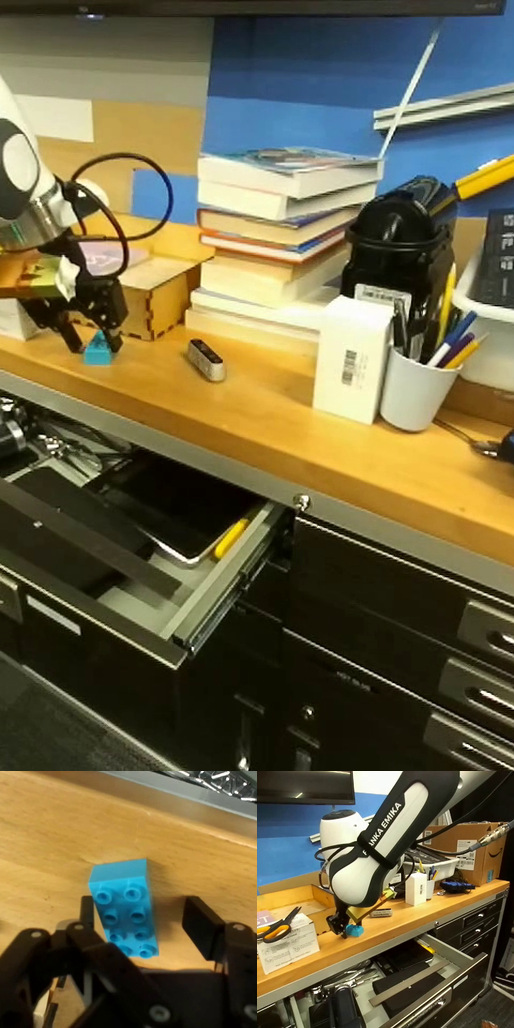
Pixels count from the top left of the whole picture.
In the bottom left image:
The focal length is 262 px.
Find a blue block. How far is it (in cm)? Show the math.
Position in the image: (124, 908)
Opposite edges: (99, 915), (152, 907)
Size in pixels = sqrt((152 - 99)^2 + (915 - 907)^2) = 54 px
Physical size ≈ 3.2 cm
Distance from the camera = focal length * physical size / size in pixels = 262 * 3.2 / 54 = 15.5 cm
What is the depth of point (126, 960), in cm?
9.2
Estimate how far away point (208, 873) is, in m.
0.157
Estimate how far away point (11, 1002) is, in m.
0.079
